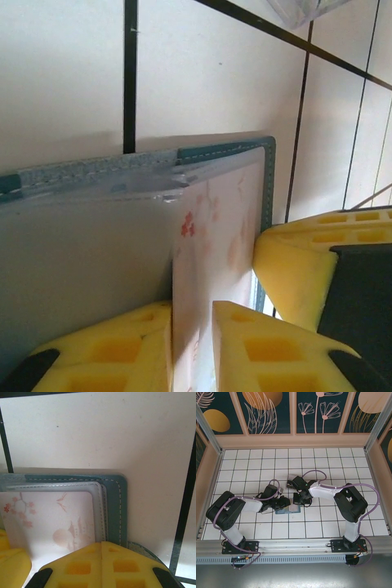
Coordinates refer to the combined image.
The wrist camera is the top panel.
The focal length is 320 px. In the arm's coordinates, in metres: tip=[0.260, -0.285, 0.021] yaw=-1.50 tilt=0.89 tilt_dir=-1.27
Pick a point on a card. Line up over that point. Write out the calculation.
Card: pixel (209, 236)
Spot straight below the gripper: (188, 313)
Gap right in the picture: about 0.014 m
Gap up in the picture: about 0.019 m
Picture right, in the arm's axes = (cos(yaw), sin(yaw)) = (cos(-1.50), sin(-1.50)) = (0.071, -0.997)
Picture up, in the arm's axes = (-sin(yaw), cos(yaw)) = (0.997, 0.071)
Move = gap right * picture right + gap up * picture up = 0.014 * (0.071, -0.997) + 0.019 * (0.997, 0.071) = (0.020, -0.013) m
New position = tip + move = (0.260, -0.285) + (0.020, -0.013) = (0.280, -0.298) m
Length of the move = sqrt(0.020^2 + (-0.013)^2) = 0.024 m
Lined up before the move (within 0.02 m)? 0.024 >= 0.02, so no
